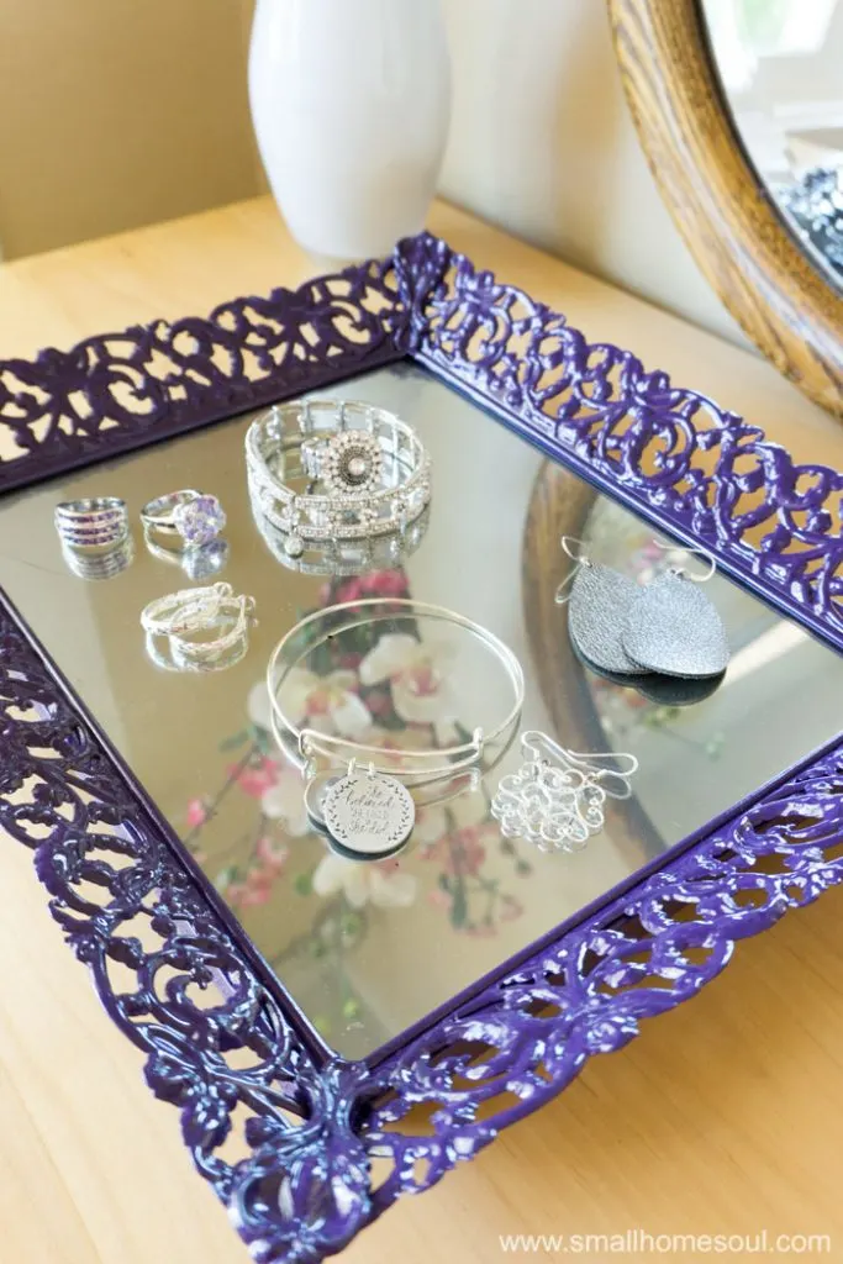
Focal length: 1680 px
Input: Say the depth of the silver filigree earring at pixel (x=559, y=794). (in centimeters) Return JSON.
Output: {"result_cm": 41.3}
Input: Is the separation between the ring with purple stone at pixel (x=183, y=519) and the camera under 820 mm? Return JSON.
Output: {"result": true}
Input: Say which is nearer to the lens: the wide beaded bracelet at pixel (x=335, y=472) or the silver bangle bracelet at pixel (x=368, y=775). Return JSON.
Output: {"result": "silver bangle bracelet"}
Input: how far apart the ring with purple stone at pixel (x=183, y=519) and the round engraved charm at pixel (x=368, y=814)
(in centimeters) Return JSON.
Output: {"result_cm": 12.6}
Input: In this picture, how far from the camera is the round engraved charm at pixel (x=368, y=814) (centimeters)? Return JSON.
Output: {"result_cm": 40.8}
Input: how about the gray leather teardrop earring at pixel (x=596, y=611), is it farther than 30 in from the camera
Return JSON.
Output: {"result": false}
